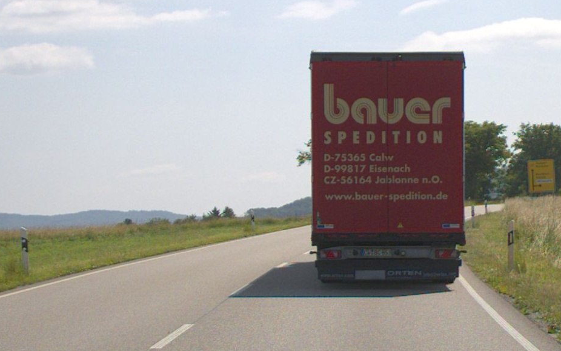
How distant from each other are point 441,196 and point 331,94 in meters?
2.43

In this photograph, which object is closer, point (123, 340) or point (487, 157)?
point (123, 340)

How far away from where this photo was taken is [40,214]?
1590 inches

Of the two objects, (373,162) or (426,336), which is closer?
(426,336)

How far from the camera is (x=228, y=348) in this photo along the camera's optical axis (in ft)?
70.4

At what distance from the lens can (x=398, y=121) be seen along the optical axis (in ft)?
110

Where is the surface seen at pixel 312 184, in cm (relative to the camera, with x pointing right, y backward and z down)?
(52, -3369, 14)

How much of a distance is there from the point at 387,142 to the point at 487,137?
163cm

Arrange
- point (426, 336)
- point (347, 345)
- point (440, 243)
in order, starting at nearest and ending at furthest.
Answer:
1. point (347, 345)
2. point (426, 336)
3. point (440, 243)

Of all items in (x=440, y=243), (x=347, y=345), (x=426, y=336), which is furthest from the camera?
(x=440, y=243)

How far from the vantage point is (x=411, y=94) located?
33.6 meters

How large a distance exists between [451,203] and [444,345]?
11.9 meters

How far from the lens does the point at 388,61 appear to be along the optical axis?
33520mm

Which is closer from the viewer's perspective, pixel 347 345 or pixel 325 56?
pixel 347 345

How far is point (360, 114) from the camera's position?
110 feet

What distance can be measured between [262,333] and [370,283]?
977 centimetres

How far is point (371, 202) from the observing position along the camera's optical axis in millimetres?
33663

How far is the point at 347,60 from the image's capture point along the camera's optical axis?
3354 cm

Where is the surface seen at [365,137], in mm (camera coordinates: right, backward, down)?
(1379, -33661, -615)

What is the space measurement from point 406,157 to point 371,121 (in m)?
0.83

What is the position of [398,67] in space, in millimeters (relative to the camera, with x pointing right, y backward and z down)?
(1913, -33618, -1734)

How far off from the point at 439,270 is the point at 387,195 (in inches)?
58.4

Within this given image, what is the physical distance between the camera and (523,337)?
23.3 metres
